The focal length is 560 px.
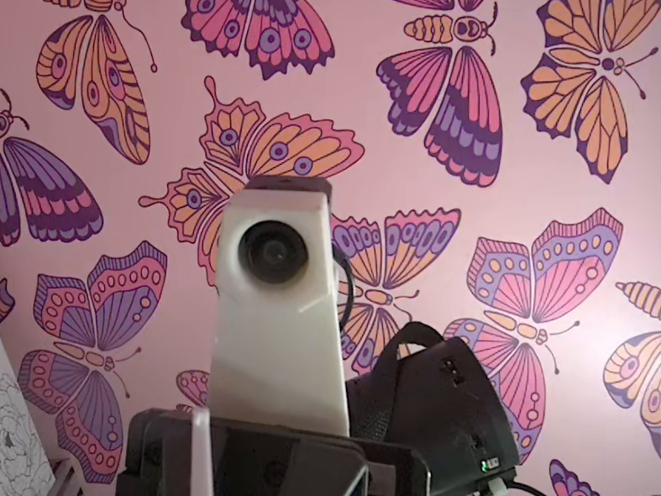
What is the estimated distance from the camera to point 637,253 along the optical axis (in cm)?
73.2

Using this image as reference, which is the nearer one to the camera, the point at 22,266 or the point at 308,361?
the point at 308,361

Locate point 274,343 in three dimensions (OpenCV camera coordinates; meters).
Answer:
(-0.021, 0.030, 0.192)

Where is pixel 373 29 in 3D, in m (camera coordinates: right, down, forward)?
(0.040, -0.225, 0.648)

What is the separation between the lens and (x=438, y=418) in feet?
0.874

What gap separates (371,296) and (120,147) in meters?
0.336

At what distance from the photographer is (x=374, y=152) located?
2.193ft

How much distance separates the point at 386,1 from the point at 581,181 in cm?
28.8

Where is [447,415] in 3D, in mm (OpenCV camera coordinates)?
(47, 69, 266)

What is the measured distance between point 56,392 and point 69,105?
32.8 cm

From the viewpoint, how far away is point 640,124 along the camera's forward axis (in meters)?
0.711

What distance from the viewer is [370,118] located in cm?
66.2

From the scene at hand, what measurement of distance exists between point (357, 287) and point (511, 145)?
0.738 ft

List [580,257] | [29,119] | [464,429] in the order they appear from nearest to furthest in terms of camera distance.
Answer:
1. [464,429]
2. [29,119]
3. [580,257]

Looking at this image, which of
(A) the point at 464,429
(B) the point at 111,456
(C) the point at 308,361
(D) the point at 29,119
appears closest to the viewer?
(C) the point at 308,361

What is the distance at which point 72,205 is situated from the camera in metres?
0.619

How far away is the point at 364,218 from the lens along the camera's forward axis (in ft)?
2.222

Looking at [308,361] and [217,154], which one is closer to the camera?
[308,361]

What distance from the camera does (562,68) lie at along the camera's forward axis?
68.9 cm

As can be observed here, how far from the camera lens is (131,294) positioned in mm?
646

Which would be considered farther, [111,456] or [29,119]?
[111,456]

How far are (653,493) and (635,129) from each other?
0.405m
